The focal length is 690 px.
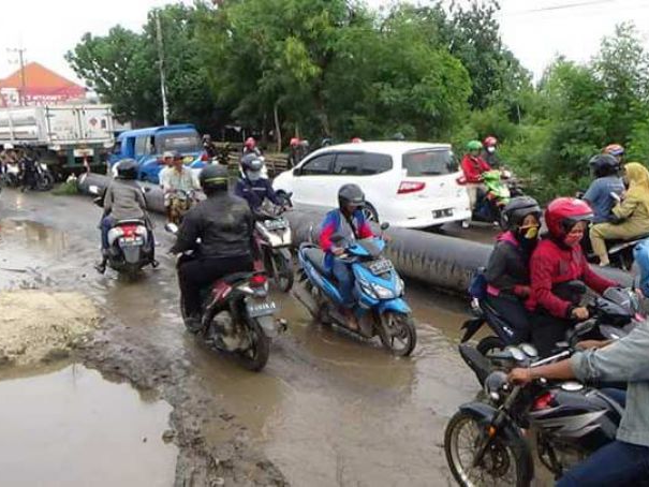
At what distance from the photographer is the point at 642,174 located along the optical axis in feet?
24.3

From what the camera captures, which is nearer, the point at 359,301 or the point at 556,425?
the point at 556,425

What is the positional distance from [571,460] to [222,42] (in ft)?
73.6

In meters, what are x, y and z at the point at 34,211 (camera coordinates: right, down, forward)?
(-7.18, -0.79, 17.30)

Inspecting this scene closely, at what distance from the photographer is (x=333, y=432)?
4.83 metres

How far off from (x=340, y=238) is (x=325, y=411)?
1768mm

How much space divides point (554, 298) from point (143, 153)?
16.3 m

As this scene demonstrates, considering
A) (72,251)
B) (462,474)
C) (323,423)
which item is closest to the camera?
(462,474)

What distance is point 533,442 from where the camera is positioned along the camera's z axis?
4509 millimetres

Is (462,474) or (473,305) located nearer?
(462,474)

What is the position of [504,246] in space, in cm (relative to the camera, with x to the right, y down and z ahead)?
(124, 2, 472)

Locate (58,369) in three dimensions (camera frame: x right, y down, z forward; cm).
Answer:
(-240, 114, 628)

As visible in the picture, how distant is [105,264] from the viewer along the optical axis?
990cm

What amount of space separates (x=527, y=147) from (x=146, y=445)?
44.1 ft

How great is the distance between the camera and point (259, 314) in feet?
18.9

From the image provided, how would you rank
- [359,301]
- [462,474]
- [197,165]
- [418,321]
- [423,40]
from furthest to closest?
[423,40]
[197,165]
[418,321]
[359,301]
[462,474]

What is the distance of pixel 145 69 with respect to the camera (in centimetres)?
3057

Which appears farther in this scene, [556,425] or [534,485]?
[534,485]

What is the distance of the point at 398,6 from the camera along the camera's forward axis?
2040 cm

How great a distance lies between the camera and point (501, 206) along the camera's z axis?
1210 centimetres

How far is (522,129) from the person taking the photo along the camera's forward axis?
20.3 metres

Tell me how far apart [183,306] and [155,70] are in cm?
2606

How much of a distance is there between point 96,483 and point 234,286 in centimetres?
205
